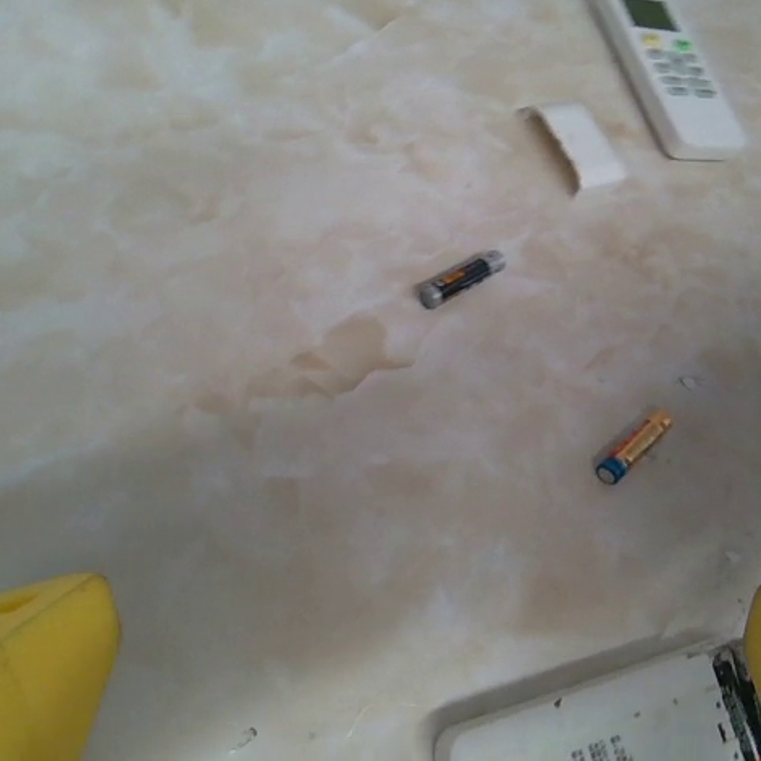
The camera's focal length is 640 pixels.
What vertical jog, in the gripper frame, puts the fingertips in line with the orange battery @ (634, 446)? down by 0.065 meters
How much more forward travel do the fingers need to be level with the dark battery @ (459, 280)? approximately 0.181 meters
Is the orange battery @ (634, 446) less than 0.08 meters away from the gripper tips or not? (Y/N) N
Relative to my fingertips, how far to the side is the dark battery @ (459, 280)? right by 0.011 meters
